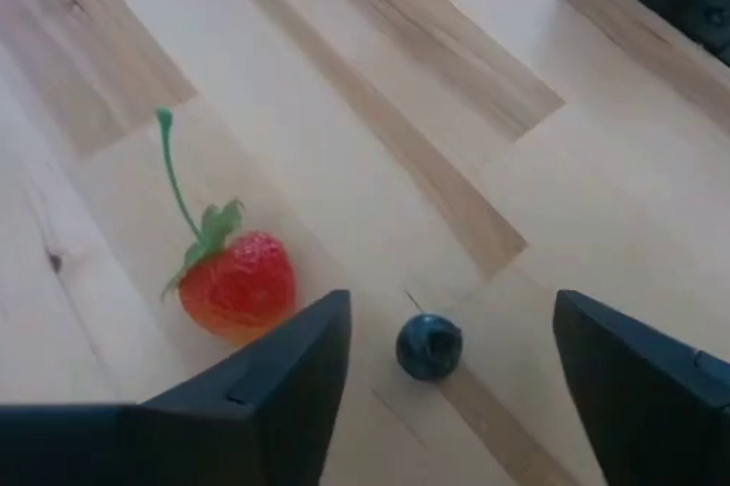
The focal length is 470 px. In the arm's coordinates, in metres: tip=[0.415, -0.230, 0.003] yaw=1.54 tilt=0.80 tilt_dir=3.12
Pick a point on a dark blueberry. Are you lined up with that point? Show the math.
Dark blueberry: at (427, 347)
Spot straight below the gripper: (459, 321)
Gap right in the image: about -0.008 m
Gap up in the image: about -0.008 m
Image right, in the arm's axes = (cos(yaw), sin(yaw)) = (cos(1.54), sin(1.54)) = (0.031, 1.000)
Image up, in the arm's axes = (-sin(yaw), cos(yaw)) = (-1.000, 0.031)
Move = gap right * image right + gap up * image up = -0.008 * (0.031, 1.000) + (-0.008) * (-1.000, 0.031) = (0.008, -0.008) m
Target = tip + move = (0.415, -0.230) + (0.008, -0.008) = (0.423, -0.238) m
Length of the move = sqrt(0.008^2 + (-0.008)^2) = 0.011 m
Lined up (within 0.02 m)? 0.011 < 0.02, so yes
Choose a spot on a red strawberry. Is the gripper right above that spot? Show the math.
Red strawberry: at (235, 282)
Spot straight below the gripper: (459, 321)
Gap right in the image: about -0.050 m
Gap up in the image: about 0.004 m
Image right, in the arm's axes = (cos(yaw), sin(yaw)) = (cos(1.54), sin(1.54)) = (0.031, 1.000)
Image up, in the arm's axes = (-sin(yaw), cos(yaw)) = (-1.000, 0.031)
Move = gap right * image right + gap up * image up = -0.050 * (0.031, 1.000) + 0.004 * (-1.000, 0.031) = (-0.006, -0.050) m
Target = tip + move = (0.415, -0.230) + (-0.006, -0.050) = (0.409, -0.280) m
Length of the move = sqrt((-0.006)^2 + (-0.050)^2) = 0.050 m
Lined up (within 0.02 m)? 0.050 >= 0.02, so no
